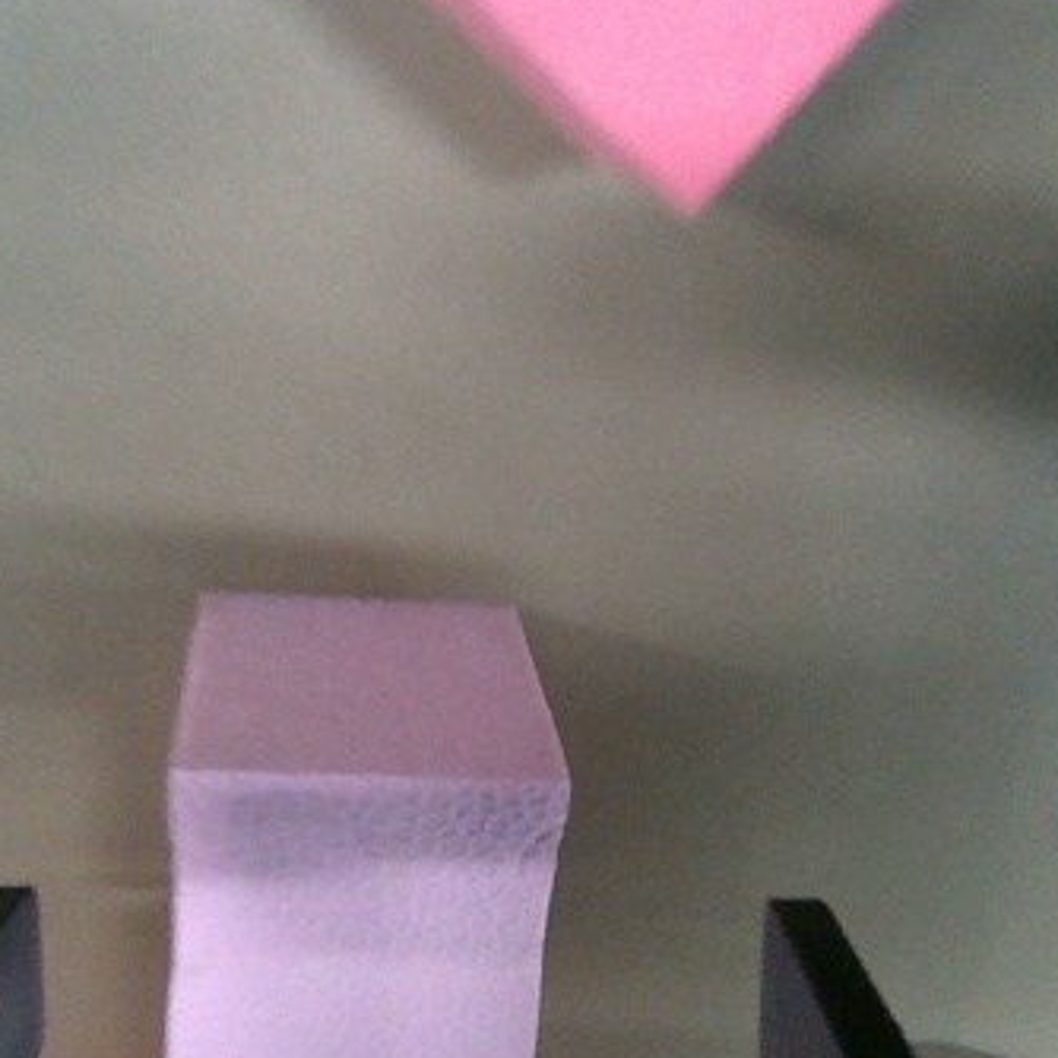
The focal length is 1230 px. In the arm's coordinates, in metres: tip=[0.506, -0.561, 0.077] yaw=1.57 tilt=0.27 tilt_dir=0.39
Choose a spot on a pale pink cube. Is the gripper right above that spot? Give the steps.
Pale pink cube: pixel (369, 834)
Spot straight below the gripper: (398, 879)
Gap right in the picture: about -0.004 m
Gap up in the picture: about 0.008 m
Picture right, in the arm's axes = (cos(yaw), sin(yaw)) = (cos(1.57), sin(1.57)) = (0.001, 1.000)
Picture up, in the arm's axes = (-sin(yaw), cos(yaw)) = (-1.000, 0.001)
Move = gap right * picture right + gap up * picture up = -0.004 * (0.001, 1.000) + 0.008 * (-1.000, 0.001) = (-0.008, -0.004) m
Goal = tip + move = (0.506, -0.561) + (-0.008, -0.004) = (0.498, -0.565) m
Length of the move = sqrt((-0.008)^2 + (-0.004)^2) = 0.009 m
Lined up (within 0.02 m)? 0.009 < 0.02, so yes
